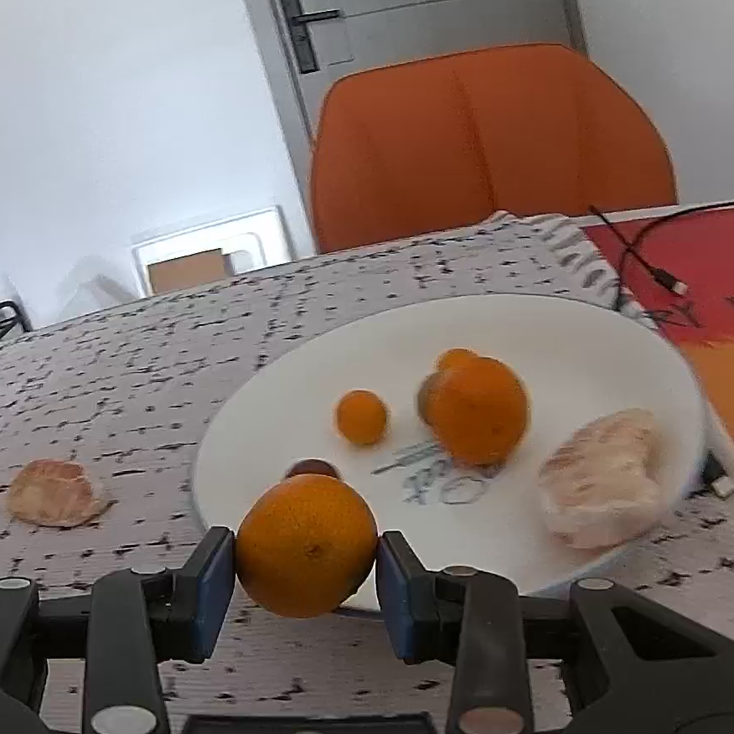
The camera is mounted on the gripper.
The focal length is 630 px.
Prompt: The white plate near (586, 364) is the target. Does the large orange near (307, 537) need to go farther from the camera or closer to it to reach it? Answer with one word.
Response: farther

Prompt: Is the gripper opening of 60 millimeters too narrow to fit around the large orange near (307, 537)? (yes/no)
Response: no

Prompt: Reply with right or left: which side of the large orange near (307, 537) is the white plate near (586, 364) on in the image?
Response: right

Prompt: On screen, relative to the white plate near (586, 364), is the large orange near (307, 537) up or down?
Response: down

